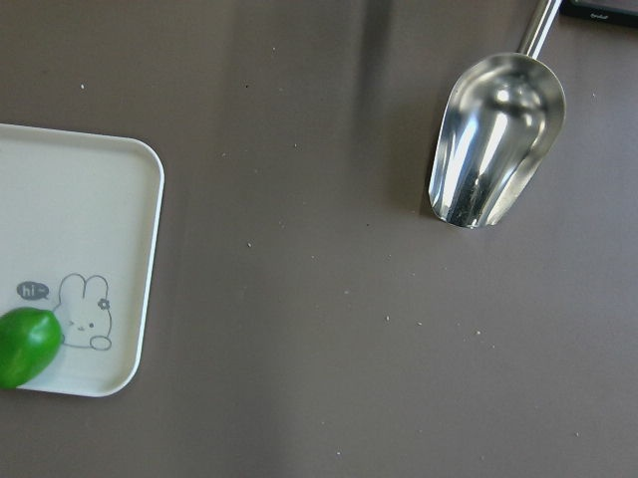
the point at (x=417, y=450) z distance from camera (cm) = 40.6
the point at (x=345, y=419)–the point at (x=420, y=343) distance (cm) = 9.5
distance between the point at (x=391, y=232) and the point at (x=174, y=162) (cm) = 20.7
lens-to-point at (x=458, y=255) distance (cm) = 41.9
the point at (x=536, y=117) depth from viewpoint (cm) = 39.5
